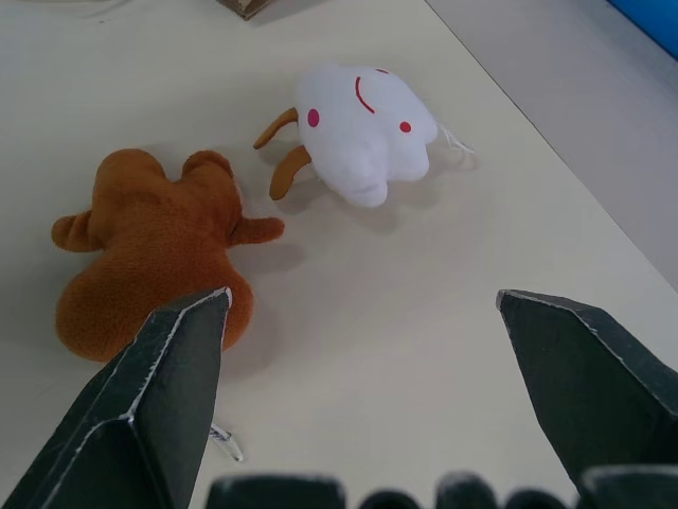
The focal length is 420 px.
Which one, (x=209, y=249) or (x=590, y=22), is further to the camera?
(x=590, y=22)

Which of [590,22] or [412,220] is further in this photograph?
[590,22]

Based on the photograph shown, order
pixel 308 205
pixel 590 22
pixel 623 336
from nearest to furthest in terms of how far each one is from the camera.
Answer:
pixel 623 336 → pixel 308 205 → pixel 590 22

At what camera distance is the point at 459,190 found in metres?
0.261

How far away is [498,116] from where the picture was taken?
29.7 cm

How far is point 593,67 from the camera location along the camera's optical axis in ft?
1.118

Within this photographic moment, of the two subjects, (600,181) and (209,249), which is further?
(600,181)

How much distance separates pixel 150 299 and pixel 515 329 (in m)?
0.133

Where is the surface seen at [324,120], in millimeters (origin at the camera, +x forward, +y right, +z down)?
(212, -5, -68)

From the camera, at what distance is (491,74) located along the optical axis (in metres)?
0.315

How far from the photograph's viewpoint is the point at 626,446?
2.48 inches

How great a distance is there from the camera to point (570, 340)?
7.6 centimetres

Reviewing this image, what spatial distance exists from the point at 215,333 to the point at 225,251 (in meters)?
0.104

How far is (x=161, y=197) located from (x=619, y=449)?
0.593ft

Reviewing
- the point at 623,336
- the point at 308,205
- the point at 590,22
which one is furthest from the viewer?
the point at 590,22

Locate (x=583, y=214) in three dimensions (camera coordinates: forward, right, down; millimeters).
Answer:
(275, 164, -27)

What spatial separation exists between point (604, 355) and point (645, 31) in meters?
0.419

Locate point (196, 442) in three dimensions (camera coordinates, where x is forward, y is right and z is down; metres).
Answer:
(0.076, -0.025, 0.034)

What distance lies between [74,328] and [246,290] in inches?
2.68

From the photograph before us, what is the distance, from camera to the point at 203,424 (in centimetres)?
8.1

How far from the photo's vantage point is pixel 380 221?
0.241 metres

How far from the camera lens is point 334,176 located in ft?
0.707

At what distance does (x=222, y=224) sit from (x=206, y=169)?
32 mm
